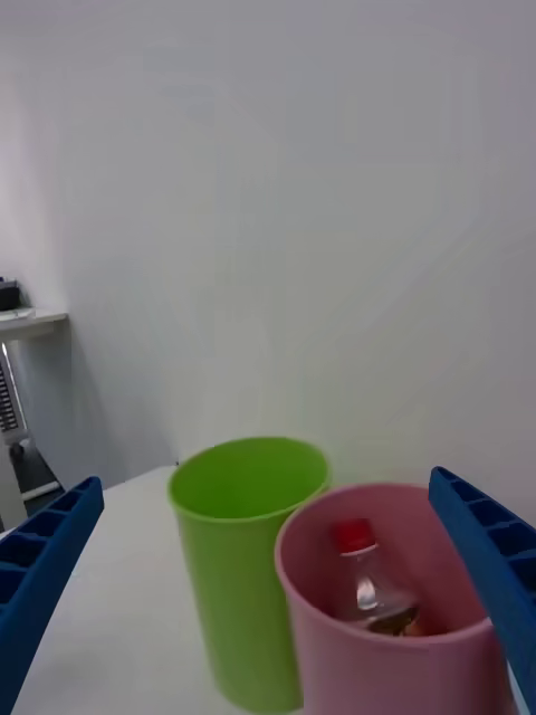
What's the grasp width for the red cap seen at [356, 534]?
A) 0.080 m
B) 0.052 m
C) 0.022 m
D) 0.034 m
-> D) 0.034 m
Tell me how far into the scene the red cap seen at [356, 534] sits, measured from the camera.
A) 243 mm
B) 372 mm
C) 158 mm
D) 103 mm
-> B) 372 mm
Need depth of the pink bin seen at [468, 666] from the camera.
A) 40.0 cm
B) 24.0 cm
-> B) 24.0 cm
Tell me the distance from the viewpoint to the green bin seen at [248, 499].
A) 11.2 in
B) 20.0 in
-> B) 20.0 in
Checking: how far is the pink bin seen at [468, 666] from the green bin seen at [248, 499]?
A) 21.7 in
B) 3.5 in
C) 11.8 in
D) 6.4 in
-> C) 11.8 in
